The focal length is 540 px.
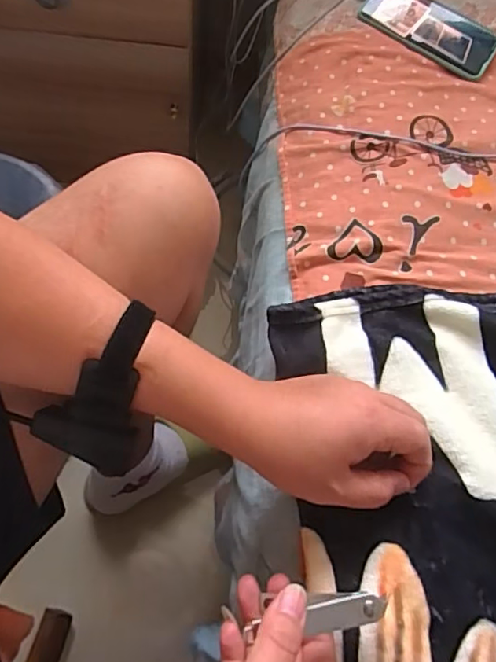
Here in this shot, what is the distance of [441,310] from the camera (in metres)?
0.435

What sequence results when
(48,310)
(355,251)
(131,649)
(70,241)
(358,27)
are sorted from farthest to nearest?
(131,649)
(358,27)
(355,251)
(70,241)
(48,310)

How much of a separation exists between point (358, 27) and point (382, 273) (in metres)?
0.327

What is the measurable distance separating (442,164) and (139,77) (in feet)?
1.504

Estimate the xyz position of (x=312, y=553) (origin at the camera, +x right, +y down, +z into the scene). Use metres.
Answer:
(0.044, 0.145, 0.388)

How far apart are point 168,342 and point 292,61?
0.426 metres

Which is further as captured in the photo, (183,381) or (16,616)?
(16,616)

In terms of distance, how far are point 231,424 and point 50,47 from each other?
615 mm

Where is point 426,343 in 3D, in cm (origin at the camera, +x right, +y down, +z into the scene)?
(14.1, 0.7, 43.0)

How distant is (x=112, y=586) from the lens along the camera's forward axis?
2.546 ft

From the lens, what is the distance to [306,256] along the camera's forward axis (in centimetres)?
50.4

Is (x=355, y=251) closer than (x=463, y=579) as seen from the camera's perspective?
No

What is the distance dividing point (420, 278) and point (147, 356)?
266 mm

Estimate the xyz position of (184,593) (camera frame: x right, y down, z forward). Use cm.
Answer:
(-8.3, 34.1, 78.4)

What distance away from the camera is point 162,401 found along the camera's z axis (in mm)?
357

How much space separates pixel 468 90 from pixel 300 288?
318 millimetres

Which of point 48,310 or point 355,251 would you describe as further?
point 355,251

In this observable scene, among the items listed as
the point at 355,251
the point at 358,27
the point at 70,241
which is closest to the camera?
the point at 70,241

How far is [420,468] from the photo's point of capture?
1.219ft

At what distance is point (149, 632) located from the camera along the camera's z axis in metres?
0.755

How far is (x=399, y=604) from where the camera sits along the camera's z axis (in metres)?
0.355

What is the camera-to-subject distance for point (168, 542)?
80.7 centimetres

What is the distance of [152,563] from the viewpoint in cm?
79.5
